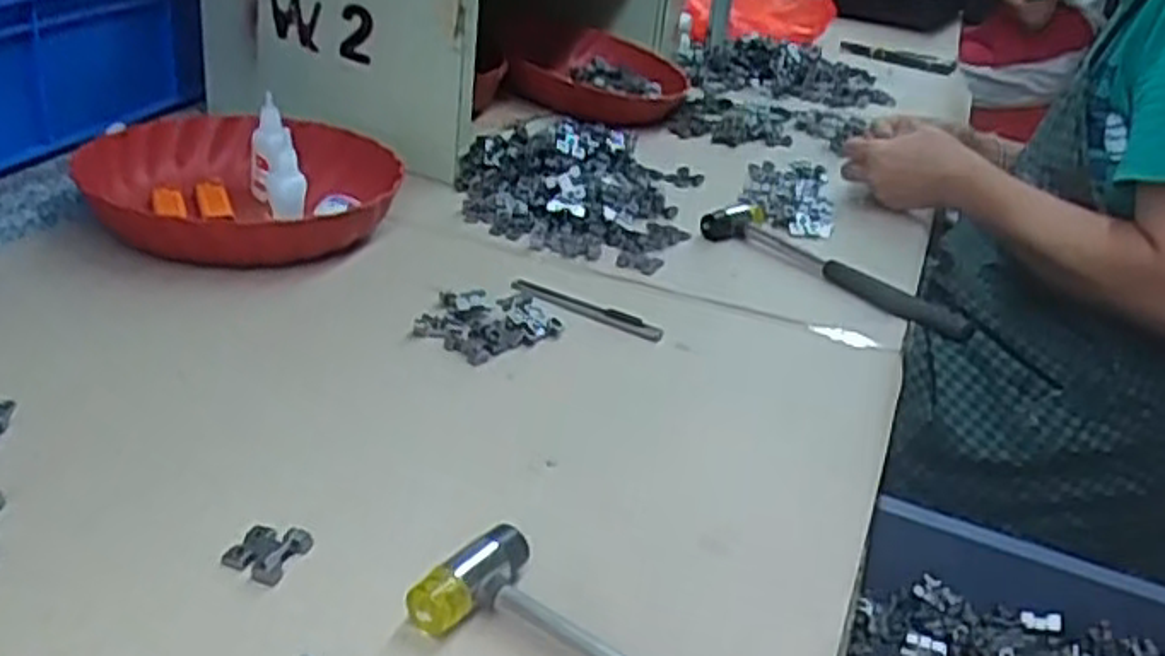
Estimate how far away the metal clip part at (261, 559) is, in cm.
47.4
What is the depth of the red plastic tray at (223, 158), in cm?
84.0
